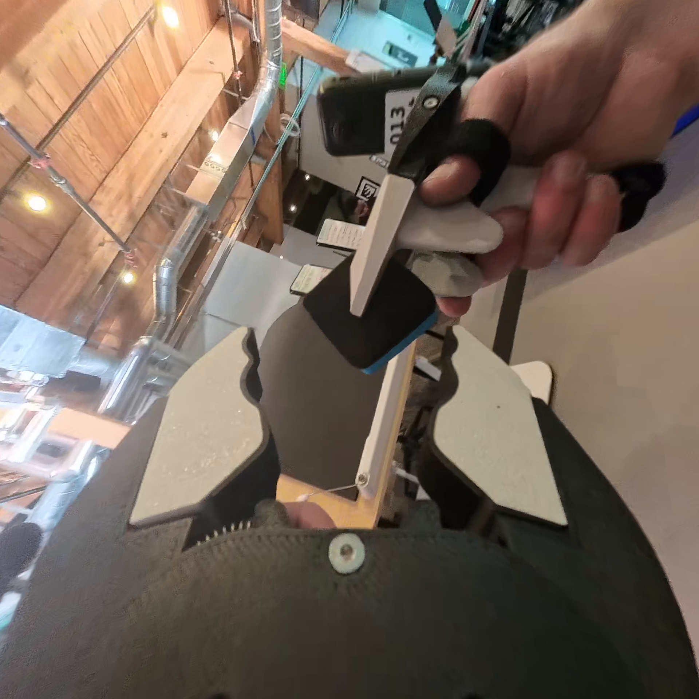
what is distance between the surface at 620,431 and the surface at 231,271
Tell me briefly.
About 16.9 feet apart.

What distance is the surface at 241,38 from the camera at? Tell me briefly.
Looks like 11.3 feet.

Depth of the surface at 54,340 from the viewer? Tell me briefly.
Maybe 6.3 feet.

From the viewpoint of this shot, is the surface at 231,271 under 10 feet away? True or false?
False.

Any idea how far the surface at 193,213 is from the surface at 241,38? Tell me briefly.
That's roughly 7.4 feet.

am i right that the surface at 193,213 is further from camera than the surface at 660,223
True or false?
True.

